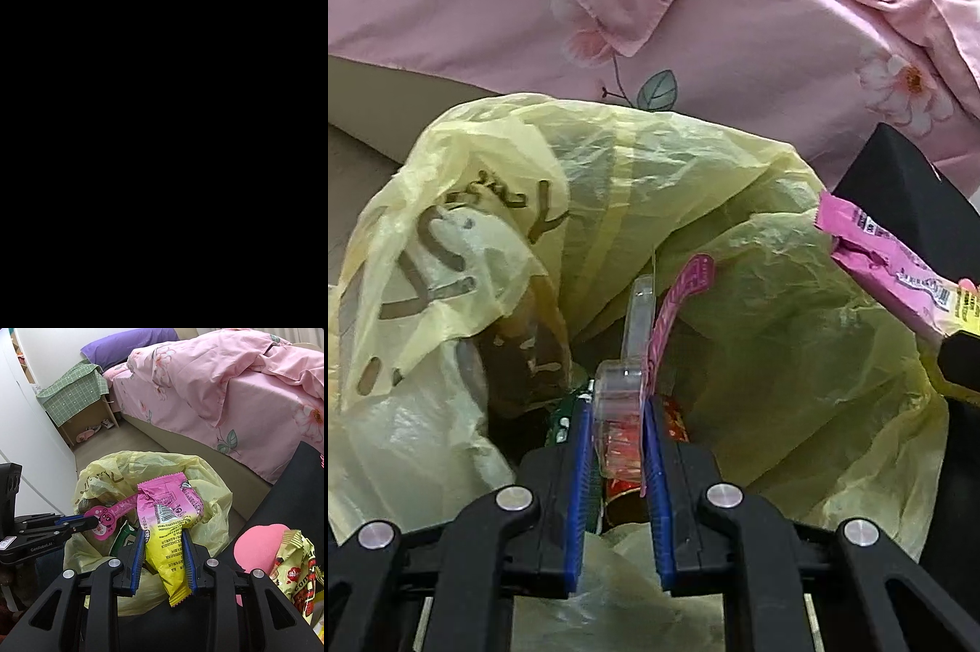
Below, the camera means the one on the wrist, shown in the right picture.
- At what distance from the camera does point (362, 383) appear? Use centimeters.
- 10.0 centimeters
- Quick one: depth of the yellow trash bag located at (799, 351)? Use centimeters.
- 23.6 centimeters
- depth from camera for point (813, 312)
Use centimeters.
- 22.9 centimeters
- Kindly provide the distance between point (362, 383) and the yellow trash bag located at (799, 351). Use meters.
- 0.208 meters
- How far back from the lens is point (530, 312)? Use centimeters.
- 15.2 centimeters
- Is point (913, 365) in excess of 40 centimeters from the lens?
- no
